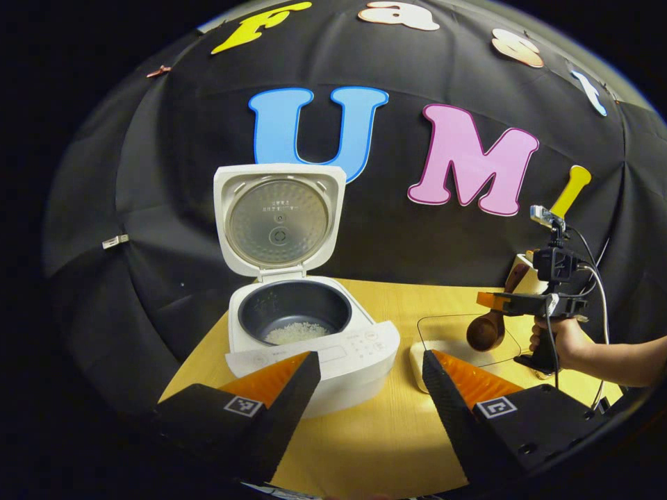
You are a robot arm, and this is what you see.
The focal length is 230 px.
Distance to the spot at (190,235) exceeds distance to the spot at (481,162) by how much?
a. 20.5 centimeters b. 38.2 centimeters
a.
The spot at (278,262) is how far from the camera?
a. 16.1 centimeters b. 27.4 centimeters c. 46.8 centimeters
c.
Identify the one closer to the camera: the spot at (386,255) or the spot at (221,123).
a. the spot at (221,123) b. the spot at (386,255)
a.
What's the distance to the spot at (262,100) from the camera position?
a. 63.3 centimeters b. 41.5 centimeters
b.
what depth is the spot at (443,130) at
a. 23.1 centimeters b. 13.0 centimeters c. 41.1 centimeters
c.
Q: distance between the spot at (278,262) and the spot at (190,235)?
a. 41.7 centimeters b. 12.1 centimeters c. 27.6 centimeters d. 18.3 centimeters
a.
